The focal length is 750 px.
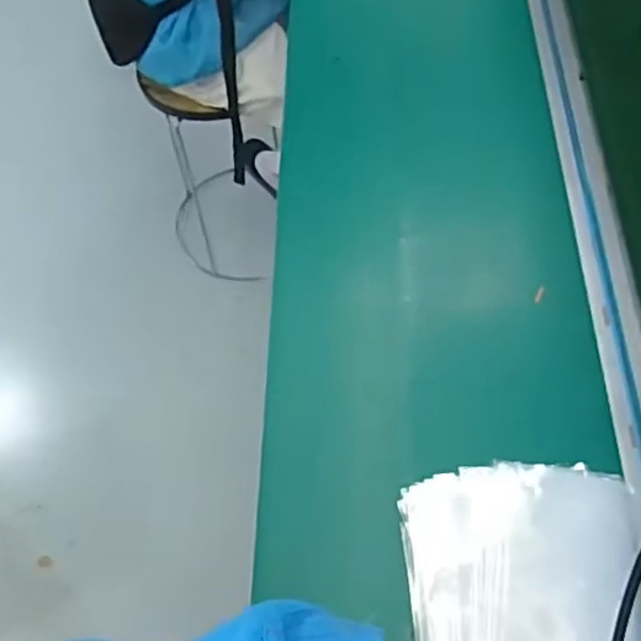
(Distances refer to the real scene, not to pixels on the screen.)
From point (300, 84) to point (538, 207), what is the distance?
311 millimetres

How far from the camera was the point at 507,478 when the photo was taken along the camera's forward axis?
595 mm

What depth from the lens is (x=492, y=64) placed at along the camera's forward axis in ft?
3.05

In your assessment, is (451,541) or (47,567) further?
(47,567)

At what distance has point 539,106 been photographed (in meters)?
0.88

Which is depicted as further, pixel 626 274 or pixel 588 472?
pixel 626 274

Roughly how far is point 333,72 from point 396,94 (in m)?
0.08

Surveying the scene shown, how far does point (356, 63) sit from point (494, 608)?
0.65 meters

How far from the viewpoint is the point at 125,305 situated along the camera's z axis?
81.94 inches

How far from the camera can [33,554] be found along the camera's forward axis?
4.430ft

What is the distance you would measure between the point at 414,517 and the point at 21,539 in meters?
1.04

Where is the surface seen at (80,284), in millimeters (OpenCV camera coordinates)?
(-670, -99, 2137)

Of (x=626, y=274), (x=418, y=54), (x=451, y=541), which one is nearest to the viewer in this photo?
(x=451, y=541)

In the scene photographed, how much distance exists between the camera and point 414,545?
0.56m

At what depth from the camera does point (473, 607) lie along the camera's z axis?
531 mm

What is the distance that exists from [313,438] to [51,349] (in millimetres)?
1372

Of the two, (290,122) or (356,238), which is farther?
(290,122)

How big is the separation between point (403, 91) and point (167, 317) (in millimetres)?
1245

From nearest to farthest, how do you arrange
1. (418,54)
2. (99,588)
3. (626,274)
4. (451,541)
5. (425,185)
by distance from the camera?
1. (451,541)
2. (626,274)
3. (425,185)
4. (418,54)
5. (99,588)

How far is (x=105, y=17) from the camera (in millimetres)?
1382

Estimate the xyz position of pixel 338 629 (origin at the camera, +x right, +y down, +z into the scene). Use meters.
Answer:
(0.008, 0.130, 0.306)

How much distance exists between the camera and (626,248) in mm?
739

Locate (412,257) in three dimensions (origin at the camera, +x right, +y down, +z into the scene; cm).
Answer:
(9.4, -6.4, 76.1)
